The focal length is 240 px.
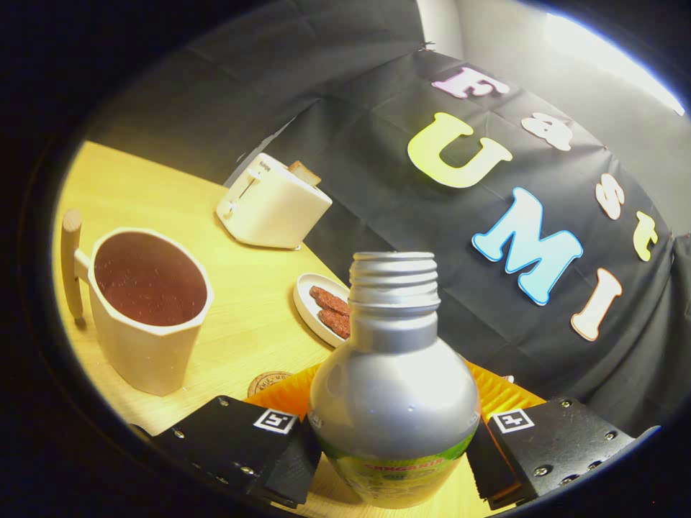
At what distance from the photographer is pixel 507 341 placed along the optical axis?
527mm

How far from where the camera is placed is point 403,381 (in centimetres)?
6.3

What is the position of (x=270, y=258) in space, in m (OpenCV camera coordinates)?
(-0.147, -0.002, 0.442)

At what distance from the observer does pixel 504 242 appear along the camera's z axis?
563 millimetres

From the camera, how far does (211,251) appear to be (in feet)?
1.08

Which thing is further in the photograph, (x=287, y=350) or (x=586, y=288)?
(x=586, y=288)

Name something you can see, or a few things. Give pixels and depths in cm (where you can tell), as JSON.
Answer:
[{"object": "small white plate", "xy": [314, 306]}, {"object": "silver bottle", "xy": [394, 388], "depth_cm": 6.2}, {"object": "cream toaster", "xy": [271, 205], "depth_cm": 38.1}, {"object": "cream cup", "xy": [145, 316]}, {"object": "wooden table", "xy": [246, 331], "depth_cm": 23.3}, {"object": "orange pleated coaster", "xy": [502, 396]}]

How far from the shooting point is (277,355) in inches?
8.89

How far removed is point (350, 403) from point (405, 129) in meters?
0.86

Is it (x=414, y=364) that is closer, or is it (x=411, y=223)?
(x=414, y=364)

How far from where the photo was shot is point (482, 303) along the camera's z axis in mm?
566

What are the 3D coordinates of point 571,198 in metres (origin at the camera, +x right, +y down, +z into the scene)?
(0.738, -0.256, 0.492)

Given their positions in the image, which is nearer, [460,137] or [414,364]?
[414,364]

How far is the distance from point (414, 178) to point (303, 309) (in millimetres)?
566

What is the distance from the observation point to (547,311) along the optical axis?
0.49 meters

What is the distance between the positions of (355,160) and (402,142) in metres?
0.17

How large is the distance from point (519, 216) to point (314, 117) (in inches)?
34.32

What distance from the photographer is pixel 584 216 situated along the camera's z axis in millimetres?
471
